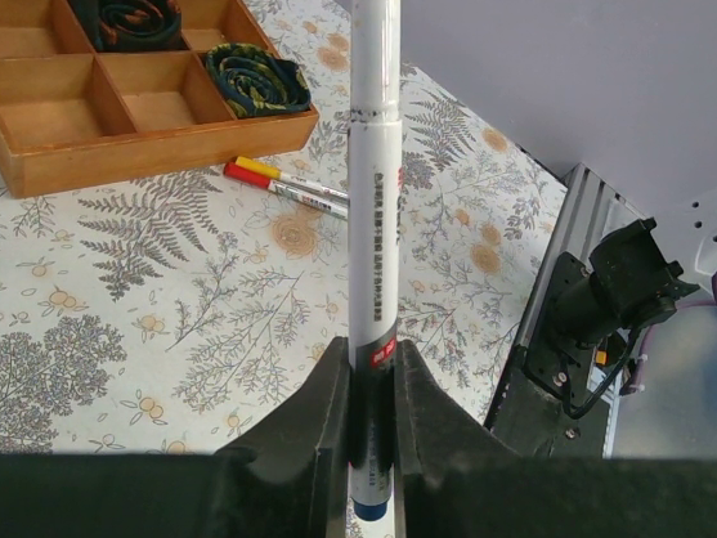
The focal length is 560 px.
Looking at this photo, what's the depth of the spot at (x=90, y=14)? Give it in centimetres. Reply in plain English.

Measured from the camera, the spot at (x=90, y=14) is 44.7 cm away.

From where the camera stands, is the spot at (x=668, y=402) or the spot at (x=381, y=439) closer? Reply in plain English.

For the spot at (x=668, y=402) versus the spot at (x=381, y=439), closer to the camera is the spot at (x=381, y=439).

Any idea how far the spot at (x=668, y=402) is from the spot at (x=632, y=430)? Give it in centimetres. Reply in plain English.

The real-world distance between the spot at (x=668, y=402) and the spot at (x=632, y=430) is approximately 8.6 cm.

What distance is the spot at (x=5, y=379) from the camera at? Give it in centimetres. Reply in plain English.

The camera is separated from the spot at (x=5, y=379) by 34.5 cm.

